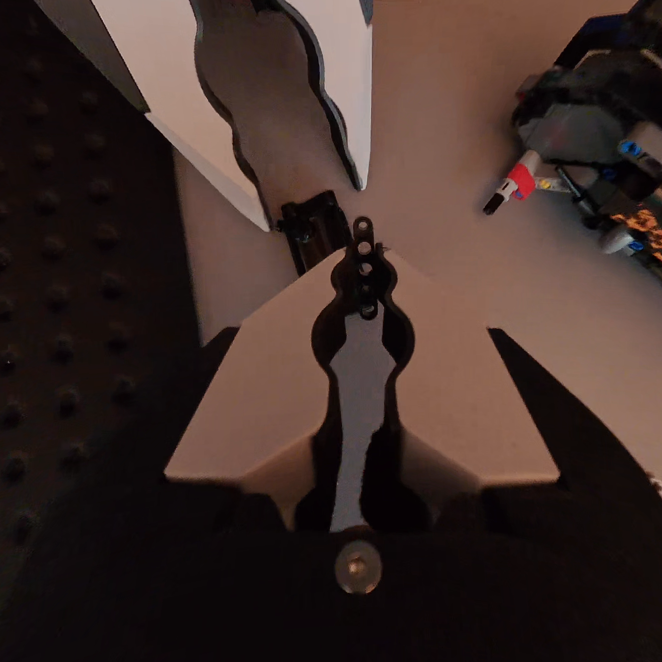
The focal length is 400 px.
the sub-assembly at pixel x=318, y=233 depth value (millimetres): 176
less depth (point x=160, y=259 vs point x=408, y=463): point x=408, y=463
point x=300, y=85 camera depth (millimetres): 188
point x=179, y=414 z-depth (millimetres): 78
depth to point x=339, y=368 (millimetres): 181
